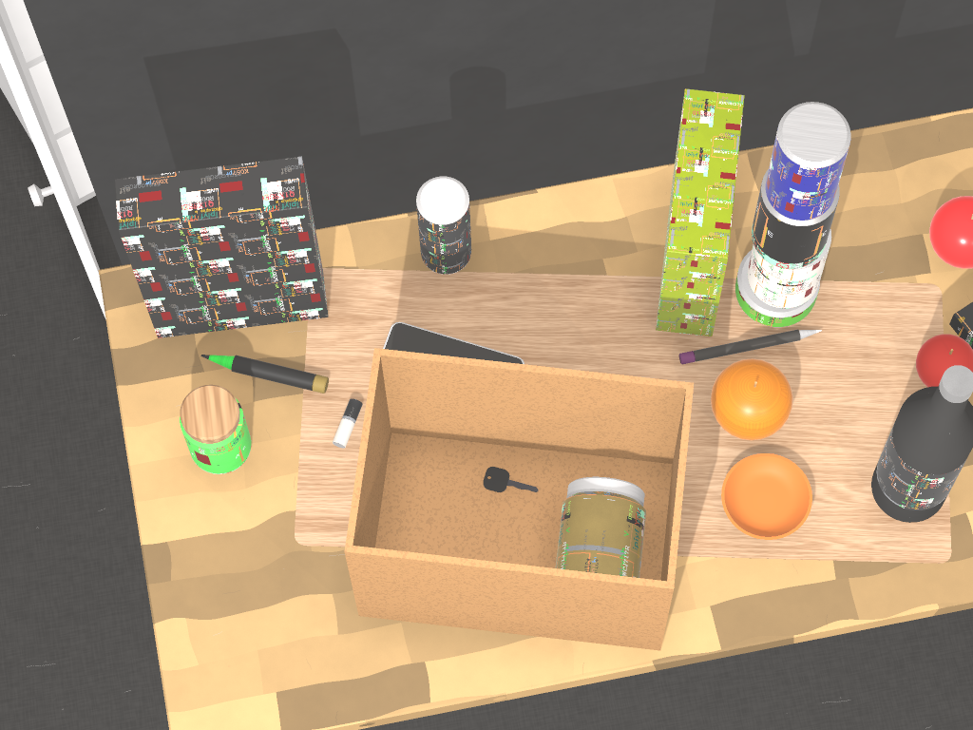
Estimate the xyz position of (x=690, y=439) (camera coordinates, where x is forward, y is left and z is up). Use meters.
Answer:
(2.514, -0.207, -0.076)

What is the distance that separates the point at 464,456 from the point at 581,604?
25.9 centimetres

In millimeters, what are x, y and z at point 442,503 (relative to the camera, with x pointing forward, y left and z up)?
(2490, 44, -139)

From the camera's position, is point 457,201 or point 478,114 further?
point 478,114

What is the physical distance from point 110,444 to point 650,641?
1245 mm

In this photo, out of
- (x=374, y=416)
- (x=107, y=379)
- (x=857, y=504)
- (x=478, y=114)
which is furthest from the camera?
(x=107, y=379)

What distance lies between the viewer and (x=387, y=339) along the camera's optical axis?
254.9cm

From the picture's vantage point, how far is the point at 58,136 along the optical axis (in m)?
3.373

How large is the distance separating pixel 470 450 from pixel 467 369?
206 mm

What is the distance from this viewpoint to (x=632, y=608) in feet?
7.569

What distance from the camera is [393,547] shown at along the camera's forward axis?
2474 millimetres

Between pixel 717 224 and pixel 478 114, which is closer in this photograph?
pixel 717 224

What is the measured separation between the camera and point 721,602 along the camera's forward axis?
245.3 cm

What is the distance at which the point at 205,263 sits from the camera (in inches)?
94.53

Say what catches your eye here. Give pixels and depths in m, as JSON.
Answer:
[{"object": "can", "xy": [444, 224], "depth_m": 2.461}]

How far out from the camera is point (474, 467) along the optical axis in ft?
8.212

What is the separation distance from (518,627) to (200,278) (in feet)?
1.521

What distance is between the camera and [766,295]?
2.505 meters
